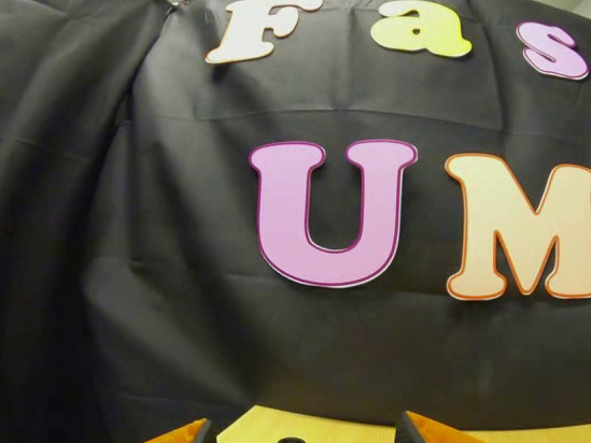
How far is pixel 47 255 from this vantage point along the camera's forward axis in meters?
0.603

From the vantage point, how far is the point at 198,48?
860 millimetres

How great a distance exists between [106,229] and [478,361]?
859 millimetres

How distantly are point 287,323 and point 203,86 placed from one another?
68.4 centimetres

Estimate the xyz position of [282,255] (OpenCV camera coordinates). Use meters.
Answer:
(-0.024, 0.072, 0.646)

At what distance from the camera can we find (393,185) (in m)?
0.605

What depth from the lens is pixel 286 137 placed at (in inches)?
27.63

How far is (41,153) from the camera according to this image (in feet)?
1.934

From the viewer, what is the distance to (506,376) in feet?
1.691

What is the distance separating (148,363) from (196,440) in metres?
0.668

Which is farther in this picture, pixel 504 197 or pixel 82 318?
pixel 82 318

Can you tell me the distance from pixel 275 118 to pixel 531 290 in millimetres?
653

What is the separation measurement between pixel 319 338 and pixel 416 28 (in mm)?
873

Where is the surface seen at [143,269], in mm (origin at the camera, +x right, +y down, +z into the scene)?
(-335, 110, 700)

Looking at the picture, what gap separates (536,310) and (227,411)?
2.281 ft

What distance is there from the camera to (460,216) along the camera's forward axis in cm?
58.1

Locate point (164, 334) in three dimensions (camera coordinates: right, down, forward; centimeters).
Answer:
(-28.7, 26.9, 66.6)

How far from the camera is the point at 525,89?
0.608 m

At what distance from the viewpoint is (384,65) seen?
704mm

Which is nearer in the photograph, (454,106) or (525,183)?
(525,183)
